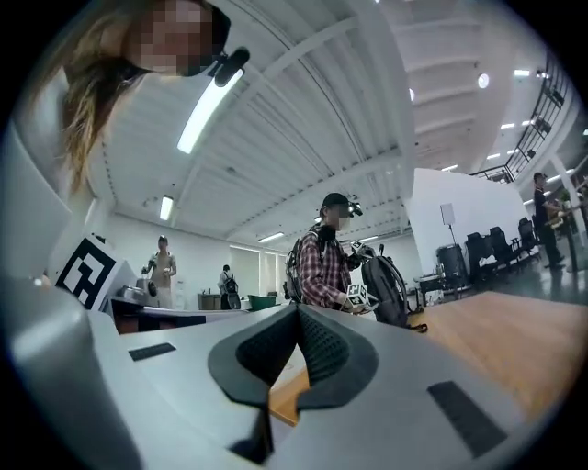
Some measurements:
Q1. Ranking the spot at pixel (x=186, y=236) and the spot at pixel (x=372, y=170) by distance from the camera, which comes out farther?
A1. the spot at pixel (x=186, y=236)

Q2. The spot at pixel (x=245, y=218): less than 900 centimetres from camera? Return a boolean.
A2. true

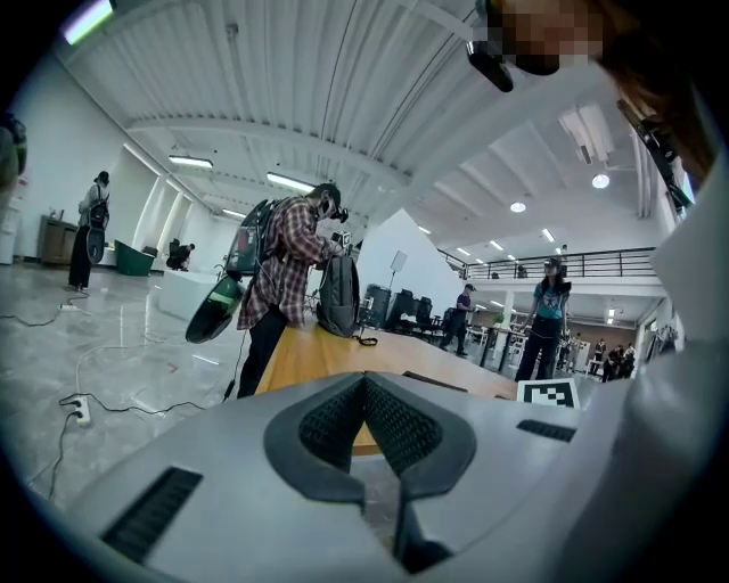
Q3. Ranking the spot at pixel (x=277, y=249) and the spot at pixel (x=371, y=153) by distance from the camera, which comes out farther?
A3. the spot at pixel (x=371, y=153)

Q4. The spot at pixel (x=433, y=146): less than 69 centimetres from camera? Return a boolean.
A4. false

